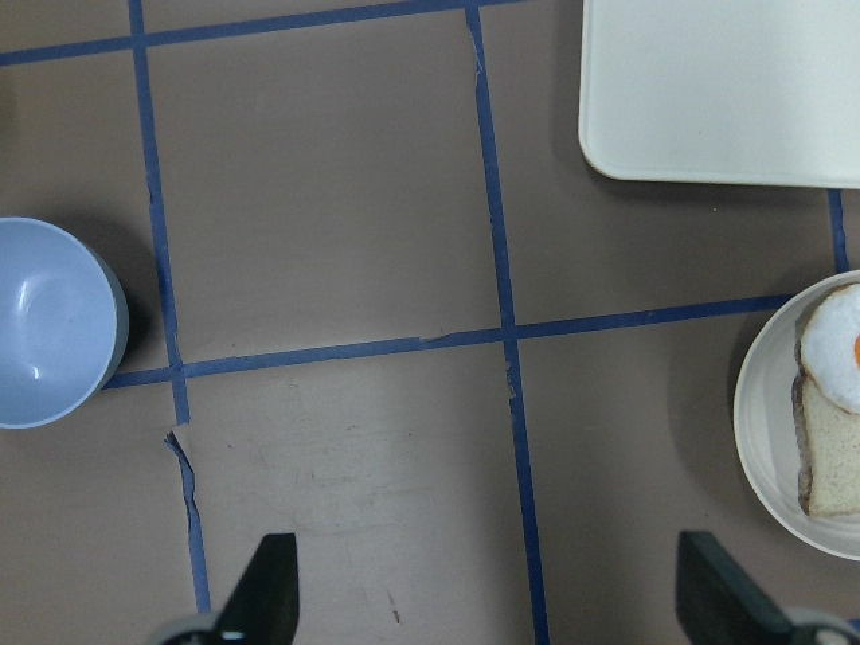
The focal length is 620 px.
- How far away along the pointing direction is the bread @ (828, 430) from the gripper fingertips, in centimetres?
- About 26cm, forward only.
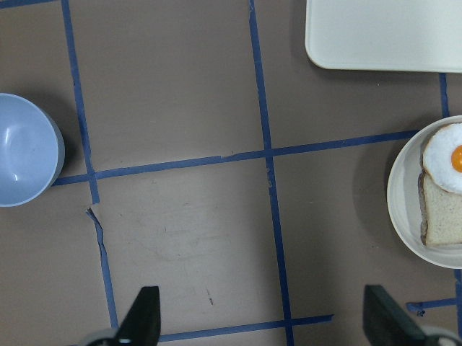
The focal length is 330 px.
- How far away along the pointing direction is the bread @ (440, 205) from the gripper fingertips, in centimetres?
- About 27cm, forward only.
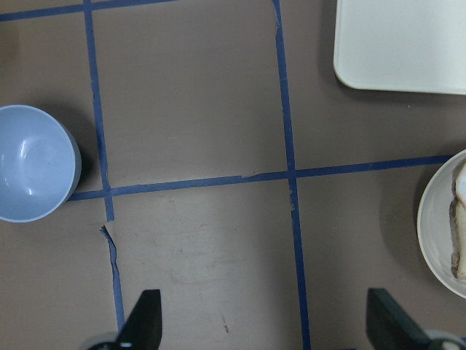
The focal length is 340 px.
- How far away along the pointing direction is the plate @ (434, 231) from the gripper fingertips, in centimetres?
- About 26cm, forward only.
